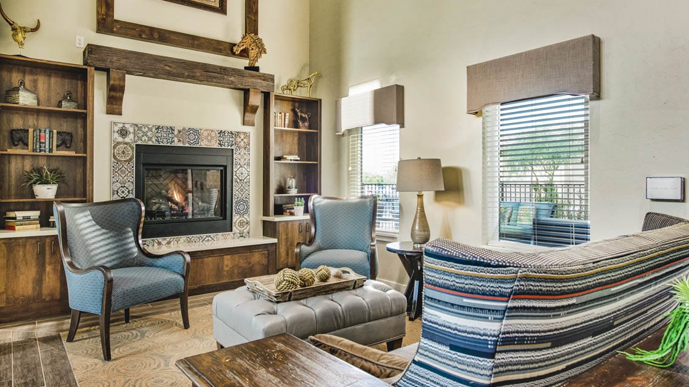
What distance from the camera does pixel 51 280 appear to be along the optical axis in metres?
3.56

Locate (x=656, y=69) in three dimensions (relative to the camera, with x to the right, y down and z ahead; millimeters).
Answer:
(1908, -763, 2730)

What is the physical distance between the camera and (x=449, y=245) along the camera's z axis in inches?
34.2

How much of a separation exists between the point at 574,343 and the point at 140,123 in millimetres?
4264

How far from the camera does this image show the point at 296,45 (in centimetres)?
542

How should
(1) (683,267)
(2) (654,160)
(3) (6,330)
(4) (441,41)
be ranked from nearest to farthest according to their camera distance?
(1) (683,267) → (2) (654,160) → (3) (6,330) → (4) (441,41)

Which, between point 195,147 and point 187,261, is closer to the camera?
point 187,261

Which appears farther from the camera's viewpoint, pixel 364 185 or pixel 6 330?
pixel 364 185

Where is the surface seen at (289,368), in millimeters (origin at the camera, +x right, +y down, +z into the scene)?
(-154, 490, 1235)

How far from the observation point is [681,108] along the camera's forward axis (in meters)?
2.64

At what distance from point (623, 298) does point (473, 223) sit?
2.75 m

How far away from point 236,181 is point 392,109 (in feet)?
6.19

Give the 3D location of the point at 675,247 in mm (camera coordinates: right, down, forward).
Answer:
(845, 136, 1147)

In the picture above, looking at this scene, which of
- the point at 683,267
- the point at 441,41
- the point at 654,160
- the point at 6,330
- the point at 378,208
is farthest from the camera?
the point at 378,208

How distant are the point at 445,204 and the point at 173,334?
2464 mm

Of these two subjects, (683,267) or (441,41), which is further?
(441,41)

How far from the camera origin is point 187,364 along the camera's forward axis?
1302mm

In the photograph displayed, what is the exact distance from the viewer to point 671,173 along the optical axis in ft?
8.78

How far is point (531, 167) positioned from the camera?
343cm

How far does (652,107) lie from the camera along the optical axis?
2748 mm

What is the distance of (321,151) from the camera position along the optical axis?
5291 mm

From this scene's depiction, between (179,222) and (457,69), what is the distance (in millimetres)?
3094

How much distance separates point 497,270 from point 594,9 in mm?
2953
